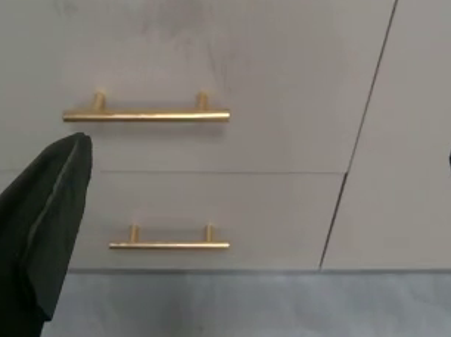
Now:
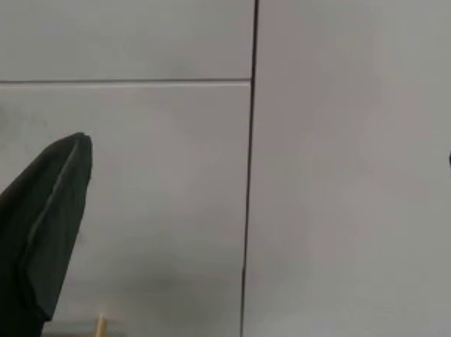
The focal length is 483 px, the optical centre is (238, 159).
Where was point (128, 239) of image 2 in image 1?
[252, 144]
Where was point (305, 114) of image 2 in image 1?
[428, 23]
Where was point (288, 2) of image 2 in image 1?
out of view
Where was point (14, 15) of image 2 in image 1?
out of view
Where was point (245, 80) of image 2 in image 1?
out of view
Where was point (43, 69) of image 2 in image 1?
out of view
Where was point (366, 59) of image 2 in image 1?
out of view
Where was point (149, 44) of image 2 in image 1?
out of view
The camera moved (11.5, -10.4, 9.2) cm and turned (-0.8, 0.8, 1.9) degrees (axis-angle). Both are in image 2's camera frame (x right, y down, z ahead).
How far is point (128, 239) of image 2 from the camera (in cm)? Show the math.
Match in image 1: (252, 144)
Lens distortion: small
Without the rotation = (252, 144) rotated by (0.8, -0.8, -1.9) degrees = (245, 137)
Disparity in x = 245 - 128 = 117 px
Pixels from centre = 245 - 238 = 7 px
Depth = (focal length * move right - pixels from centre * move ahead) / disparity = (483 * 11.5 - 7 * 9.2) / 117 = (5554.5 - 64.4) / 117 = 5490.1 / 117 = 46.9 cm
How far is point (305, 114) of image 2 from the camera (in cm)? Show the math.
Match in image 1: (428, 23)
Lens distortion: small
Without the rotation = (428, 23) rotated by (0.8, -0.8, -1.9) degrees = (416, 10)
Disparity in x = 416 - 305 = 111 px
Pixels from centre = 416 - 238 = 178 px
Depth = (focal length * move right - pixels from centre * move ahead) / disparity = (483 * 11.5 - 178 * 9.2) / 111 = (5554.5 - 1637.6) / 111 = 3916.9 / 111 = 35.3 cm
